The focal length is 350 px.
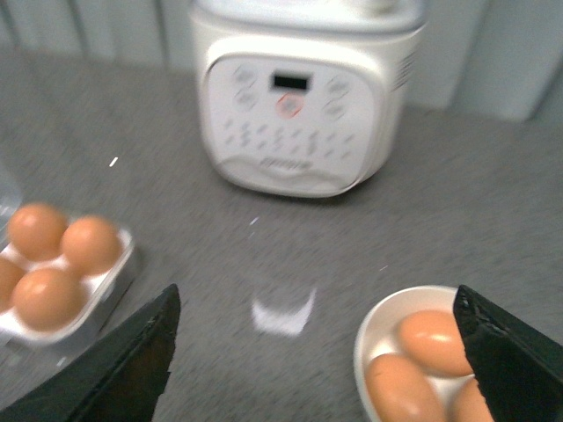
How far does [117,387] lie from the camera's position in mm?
70

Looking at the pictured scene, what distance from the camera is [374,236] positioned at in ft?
1.125

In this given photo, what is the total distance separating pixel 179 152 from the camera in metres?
0.440

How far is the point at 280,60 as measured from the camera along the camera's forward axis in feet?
0.851

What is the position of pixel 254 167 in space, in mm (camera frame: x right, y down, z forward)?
(-26, -46, 334)

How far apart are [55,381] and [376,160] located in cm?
30.7

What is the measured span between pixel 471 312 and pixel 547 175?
437mm

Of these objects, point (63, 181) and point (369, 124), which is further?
point (63, 181)

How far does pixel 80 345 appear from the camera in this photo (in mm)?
251

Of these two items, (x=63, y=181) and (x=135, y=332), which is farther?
(x=63, y=181)

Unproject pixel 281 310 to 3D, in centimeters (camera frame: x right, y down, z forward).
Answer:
(0.0, 7.7, 28.3)

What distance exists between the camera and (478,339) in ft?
0.294

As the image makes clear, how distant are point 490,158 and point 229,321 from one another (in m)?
0.387

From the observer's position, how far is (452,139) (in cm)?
47.9

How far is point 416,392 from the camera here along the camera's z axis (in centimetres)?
19.9

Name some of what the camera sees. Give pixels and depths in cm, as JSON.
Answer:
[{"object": "white bowl", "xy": [374, 321], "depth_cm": 23.0}, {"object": "box", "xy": [98, 303], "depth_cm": 25.2}]

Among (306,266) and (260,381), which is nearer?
(260,381)

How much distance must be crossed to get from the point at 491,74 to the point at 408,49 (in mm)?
322
